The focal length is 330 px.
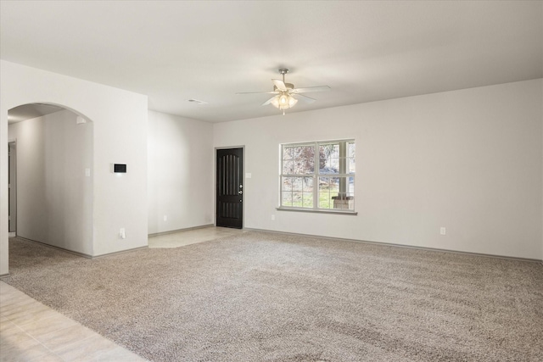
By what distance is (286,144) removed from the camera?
7.31 m

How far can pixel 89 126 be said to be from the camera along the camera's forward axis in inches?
197

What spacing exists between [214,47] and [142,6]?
97cm

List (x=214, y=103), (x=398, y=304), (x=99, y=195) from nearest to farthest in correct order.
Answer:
(x=398, y=304), (x=99, y=195), (x=214, y=103)

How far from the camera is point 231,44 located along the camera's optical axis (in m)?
3.52

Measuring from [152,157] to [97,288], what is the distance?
3.75 metres

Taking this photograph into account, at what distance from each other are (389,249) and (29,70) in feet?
19.3

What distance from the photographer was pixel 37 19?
2986 mm

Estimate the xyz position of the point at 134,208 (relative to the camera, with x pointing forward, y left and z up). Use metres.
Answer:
(5.52, 2.28, -0.45)

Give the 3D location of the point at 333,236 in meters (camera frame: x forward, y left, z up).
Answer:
(6.56, -1.23, -1.11)

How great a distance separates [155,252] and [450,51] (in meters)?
4.99

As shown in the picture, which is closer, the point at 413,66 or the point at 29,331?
the point at 29,331

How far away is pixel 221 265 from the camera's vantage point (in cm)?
456

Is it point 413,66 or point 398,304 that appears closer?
point 398,304

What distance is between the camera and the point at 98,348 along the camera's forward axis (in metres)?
2.39

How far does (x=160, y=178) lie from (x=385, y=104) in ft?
15.6

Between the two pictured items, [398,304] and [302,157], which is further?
[302,157]

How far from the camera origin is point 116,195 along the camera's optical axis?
525cm

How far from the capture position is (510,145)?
495cm

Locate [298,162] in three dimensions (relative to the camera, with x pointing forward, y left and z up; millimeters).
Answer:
(7184, -579, 404)

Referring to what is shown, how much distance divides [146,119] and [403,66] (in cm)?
414

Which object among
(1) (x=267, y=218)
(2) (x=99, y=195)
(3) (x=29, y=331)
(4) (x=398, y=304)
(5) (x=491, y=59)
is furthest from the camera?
(1) (x=267, y=218)

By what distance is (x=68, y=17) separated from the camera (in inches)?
116
